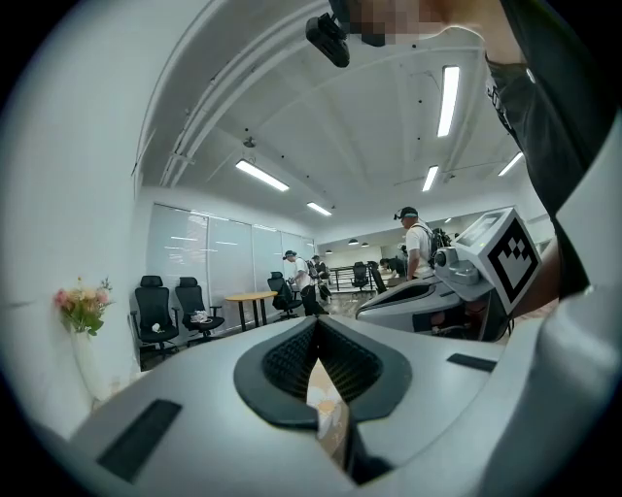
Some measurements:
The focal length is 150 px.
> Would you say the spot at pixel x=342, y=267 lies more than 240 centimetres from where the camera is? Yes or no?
Yes
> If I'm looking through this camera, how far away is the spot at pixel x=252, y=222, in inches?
139.9 inches
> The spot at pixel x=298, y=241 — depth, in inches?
203.3 inches
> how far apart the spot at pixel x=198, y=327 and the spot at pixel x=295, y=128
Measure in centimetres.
365.6 centimetres
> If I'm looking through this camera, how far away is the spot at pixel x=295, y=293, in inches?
134.9 inches
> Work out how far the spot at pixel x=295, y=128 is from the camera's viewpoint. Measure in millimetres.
2278 millimetres
